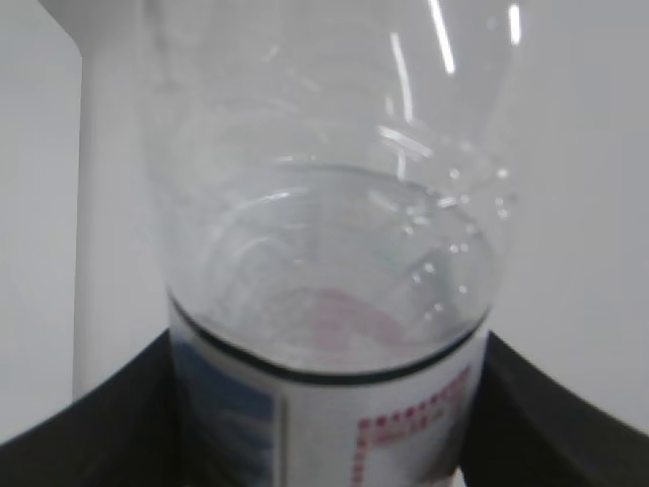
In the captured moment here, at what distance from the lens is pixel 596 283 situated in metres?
0.328

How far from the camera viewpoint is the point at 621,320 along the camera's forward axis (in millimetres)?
323

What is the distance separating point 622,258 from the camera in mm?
325

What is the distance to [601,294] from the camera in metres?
0.327

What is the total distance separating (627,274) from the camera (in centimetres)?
32.5

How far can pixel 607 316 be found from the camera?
1.066 ft

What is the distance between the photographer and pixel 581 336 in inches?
12.88

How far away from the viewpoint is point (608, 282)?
1.071 ft
